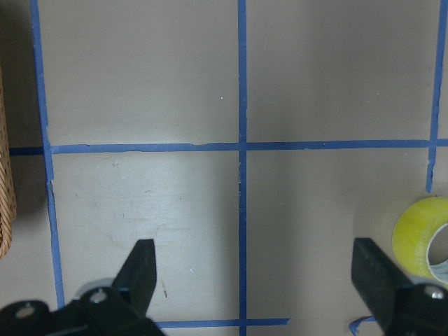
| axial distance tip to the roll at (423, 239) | 0.211 meters |
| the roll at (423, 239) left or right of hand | right |
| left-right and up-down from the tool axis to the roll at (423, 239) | 0.209 meters right, 0.089 meters down |
